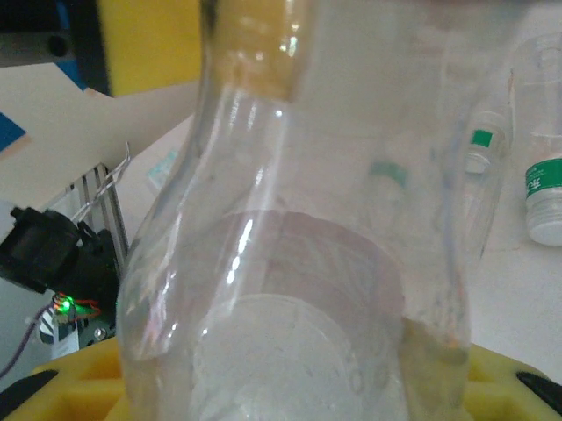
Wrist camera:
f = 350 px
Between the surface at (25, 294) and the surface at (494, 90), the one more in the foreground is the surface at (494, 90).
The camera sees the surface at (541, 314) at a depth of 10.2 inches.
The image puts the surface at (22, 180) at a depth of 25.7 inches.
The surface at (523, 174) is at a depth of 12.9 inches.
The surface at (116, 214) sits 22.8 inches from the camera.
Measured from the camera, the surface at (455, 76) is 11.7 inches away.
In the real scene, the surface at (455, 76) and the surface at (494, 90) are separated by 5.6 inches, point to point.
